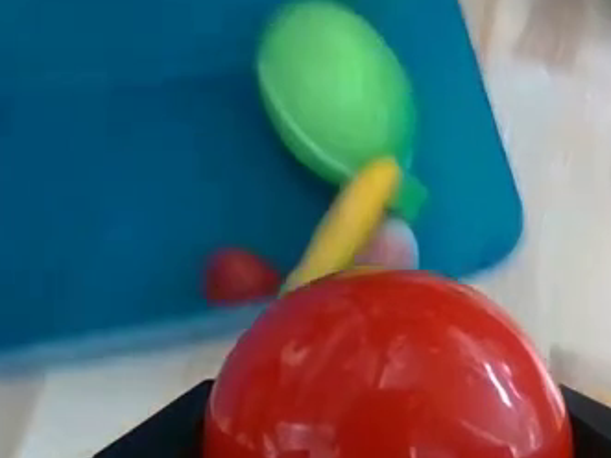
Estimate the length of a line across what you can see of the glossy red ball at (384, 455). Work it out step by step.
True size: about 5.0 cm
Opposite edges: (205, 455), (571, 455)
Apparent size = 571 - 205 = 366 px
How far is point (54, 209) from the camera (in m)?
0.213
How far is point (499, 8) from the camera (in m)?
0.273
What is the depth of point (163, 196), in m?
0.221
